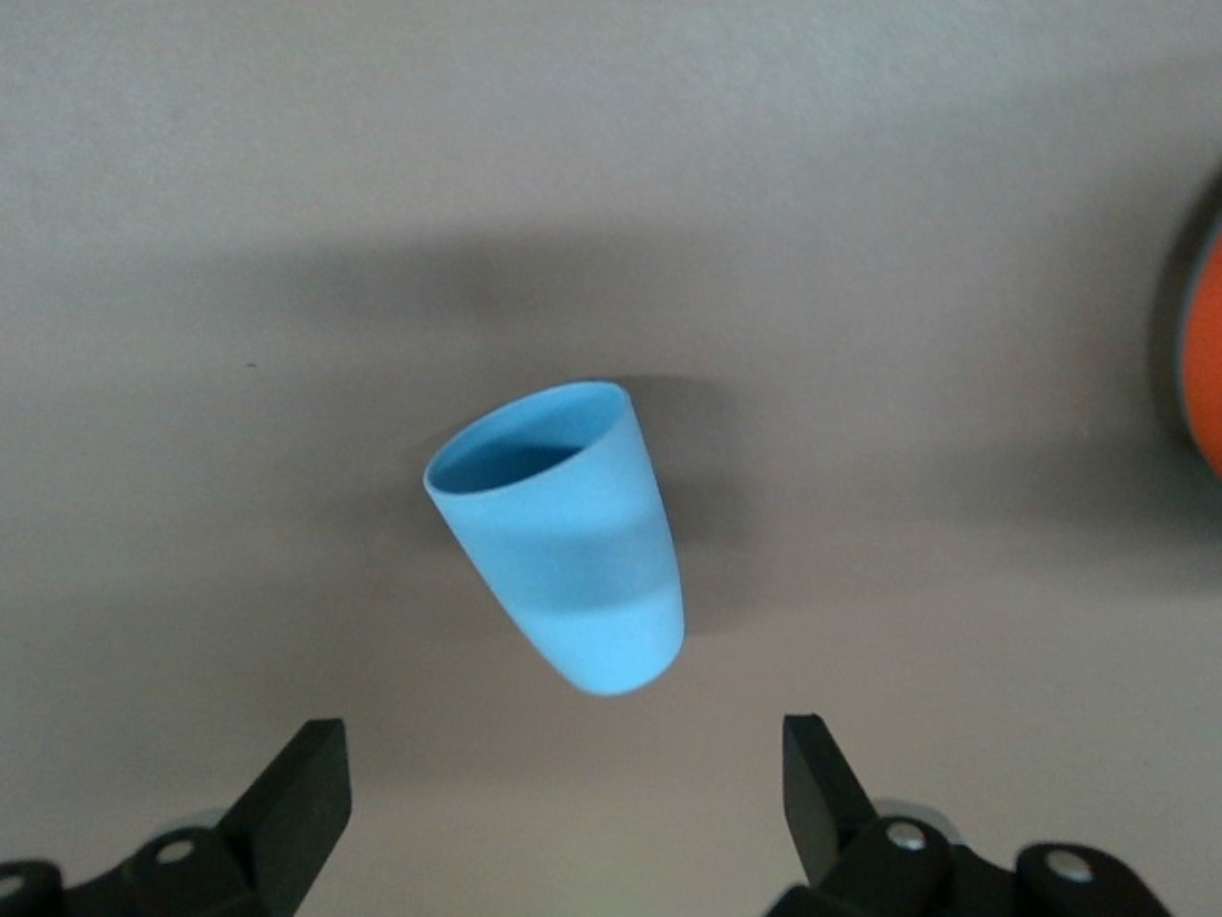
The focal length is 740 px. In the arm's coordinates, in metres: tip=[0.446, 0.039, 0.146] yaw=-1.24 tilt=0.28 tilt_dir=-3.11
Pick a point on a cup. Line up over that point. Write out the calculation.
Cup: pixel (545, 488)
Spot straight below the gripper: (601, 545)
Error right in the picture: about -0.017 m
Error up in the picture: about 0.022 m
Picture right, in the arm's axes = (cos(yaw), sin(yaw)) = (cos(-1.24), sin(-1.24)) = (0.325, -0.946)
Picture up, in the arm's axes = (-sin(yaw), cos(yaw)) = (0.946, 0.325)
Move = error right * picture right + error up * picture up = -0.017 * (0.325, -0.946) + 0.022 * (0.946, 0.325) = (0.015, 0.023) m
New position = tip + move = (0.446, 0.039) + (0.015, 0.023) = (0.461, 0.062) m
Distance to move = sqrt(0.015^2 + 0.023^2) = 0.027 m
Lined up to begin with (within 0.02 m)? 0.027 >= 0.02, so no
